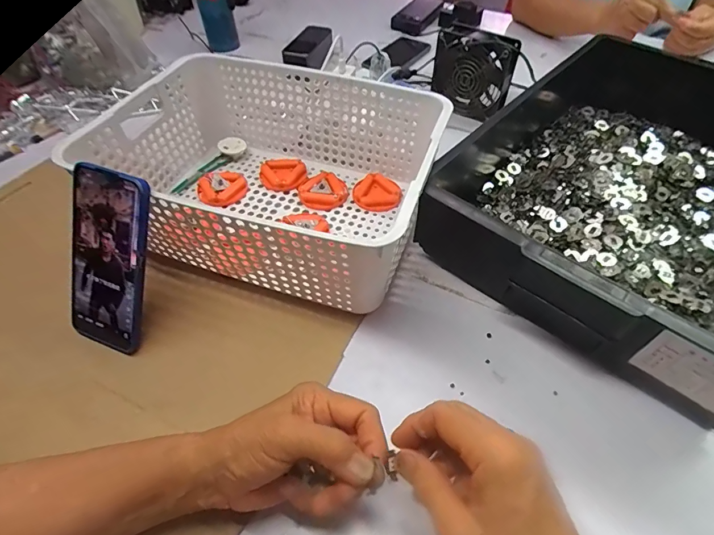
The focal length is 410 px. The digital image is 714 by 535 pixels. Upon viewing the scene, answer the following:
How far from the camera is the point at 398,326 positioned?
423mm

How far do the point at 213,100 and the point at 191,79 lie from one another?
3.8 centimetres

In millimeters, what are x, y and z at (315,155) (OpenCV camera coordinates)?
(-59, -159, 578)

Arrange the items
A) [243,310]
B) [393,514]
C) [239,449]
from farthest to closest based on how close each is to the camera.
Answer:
[243,310] > [393,514] > [239,449]

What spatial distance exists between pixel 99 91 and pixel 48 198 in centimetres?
23.5

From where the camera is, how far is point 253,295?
43.2 cm

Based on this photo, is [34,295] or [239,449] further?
[34,295]

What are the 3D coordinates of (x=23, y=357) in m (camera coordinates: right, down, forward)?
(-0.313, 0.085, 0.381)

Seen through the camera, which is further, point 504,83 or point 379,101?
point 504,83

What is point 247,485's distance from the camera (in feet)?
0.863

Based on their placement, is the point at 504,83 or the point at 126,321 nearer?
the point at 126,321

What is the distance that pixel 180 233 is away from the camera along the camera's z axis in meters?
0.394

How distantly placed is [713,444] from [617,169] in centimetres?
30.8

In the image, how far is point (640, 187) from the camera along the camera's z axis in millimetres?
472

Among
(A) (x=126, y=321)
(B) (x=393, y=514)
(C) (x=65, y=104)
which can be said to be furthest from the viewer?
(C) (x=65, y=104)

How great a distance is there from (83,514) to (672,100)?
0.924m

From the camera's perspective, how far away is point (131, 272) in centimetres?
35.9

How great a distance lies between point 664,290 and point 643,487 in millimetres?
176

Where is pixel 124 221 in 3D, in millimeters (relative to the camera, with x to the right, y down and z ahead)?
(-199, -39, 348)

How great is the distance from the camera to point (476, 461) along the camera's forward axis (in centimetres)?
22.3

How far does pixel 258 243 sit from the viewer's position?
364 millimetres

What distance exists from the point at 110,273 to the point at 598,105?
754 millimetres

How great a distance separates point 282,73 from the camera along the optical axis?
523 mm
